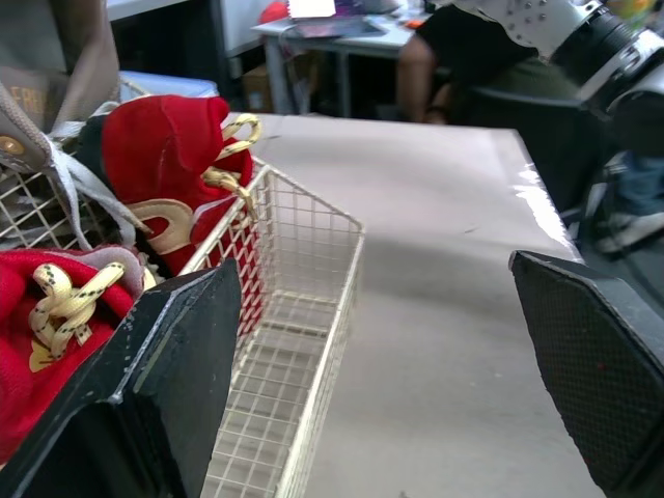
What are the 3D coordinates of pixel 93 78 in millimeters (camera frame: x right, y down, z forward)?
(-118, -82, 198)

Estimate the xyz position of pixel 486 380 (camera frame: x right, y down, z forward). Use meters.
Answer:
(0.109, 0.098, 0.293)

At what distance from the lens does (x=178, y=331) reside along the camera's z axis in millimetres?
66

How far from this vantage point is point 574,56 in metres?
0.306

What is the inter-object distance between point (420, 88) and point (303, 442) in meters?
0.894

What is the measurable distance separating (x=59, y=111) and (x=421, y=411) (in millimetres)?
269

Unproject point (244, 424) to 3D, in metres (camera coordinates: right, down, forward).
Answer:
(-0.057, 0.113, 0.255)

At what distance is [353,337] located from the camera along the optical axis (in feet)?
1.054

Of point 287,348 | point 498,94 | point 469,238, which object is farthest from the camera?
point 498,94

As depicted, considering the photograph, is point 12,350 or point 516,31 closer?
point 12,350

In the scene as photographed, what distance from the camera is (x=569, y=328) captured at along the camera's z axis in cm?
7.6

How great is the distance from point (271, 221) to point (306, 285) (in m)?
0.101

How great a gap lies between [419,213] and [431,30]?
61.8cm

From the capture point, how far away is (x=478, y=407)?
0.275 m

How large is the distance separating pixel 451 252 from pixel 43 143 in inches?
13.67

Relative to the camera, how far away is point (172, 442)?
0.061m

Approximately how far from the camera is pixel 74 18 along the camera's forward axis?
0.622ft

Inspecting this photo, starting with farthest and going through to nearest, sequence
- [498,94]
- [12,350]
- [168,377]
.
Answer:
1. [498,94]
2. [12,350]
3. [168,377]

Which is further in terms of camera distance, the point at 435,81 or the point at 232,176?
the point at 435,81

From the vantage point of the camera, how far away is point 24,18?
18.7 cm

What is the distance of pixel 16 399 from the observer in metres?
0.120

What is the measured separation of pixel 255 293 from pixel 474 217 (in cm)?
28.6

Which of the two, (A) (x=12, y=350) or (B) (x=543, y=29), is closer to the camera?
(A) (x=12, y=350)
